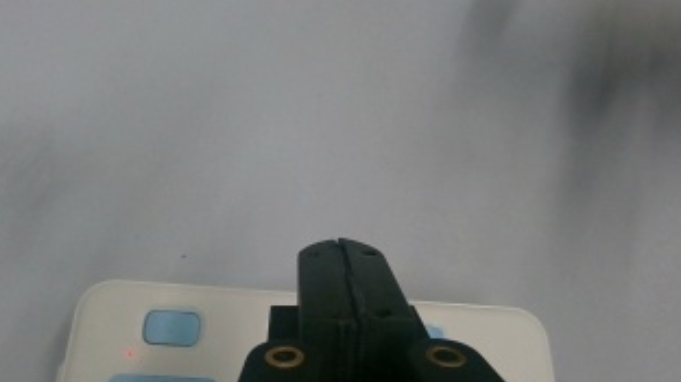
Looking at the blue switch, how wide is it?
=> 0.5 inches
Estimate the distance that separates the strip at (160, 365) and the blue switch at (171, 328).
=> 0.5 inches
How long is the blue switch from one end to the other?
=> 0.7 inches
